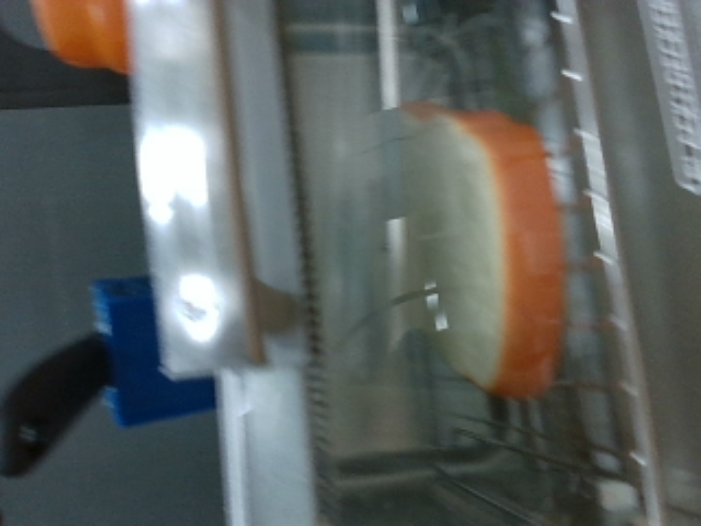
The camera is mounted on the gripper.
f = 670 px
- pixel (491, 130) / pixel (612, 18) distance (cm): 5
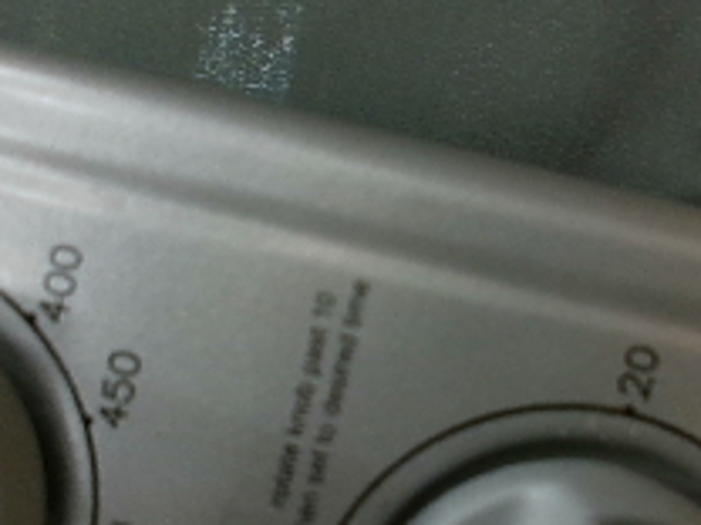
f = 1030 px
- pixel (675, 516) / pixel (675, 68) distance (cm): 28
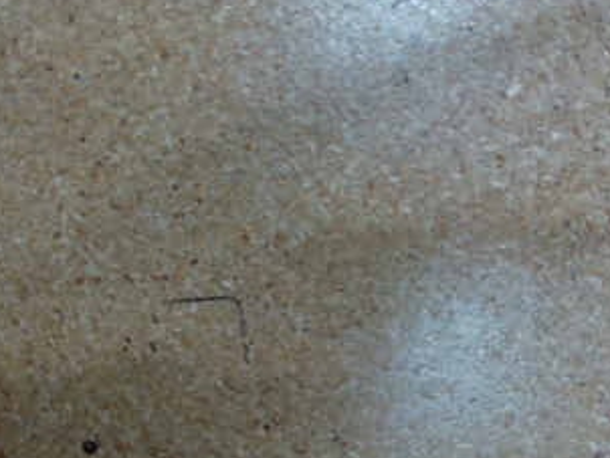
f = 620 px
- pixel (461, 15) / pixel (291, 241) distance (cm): 6
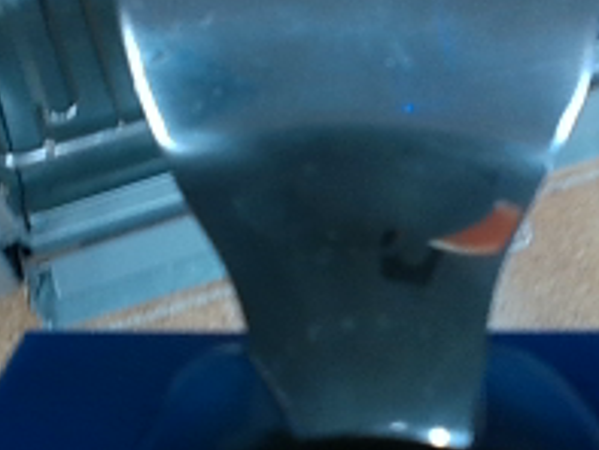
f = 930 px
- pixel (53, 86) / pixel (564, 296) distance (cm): 23
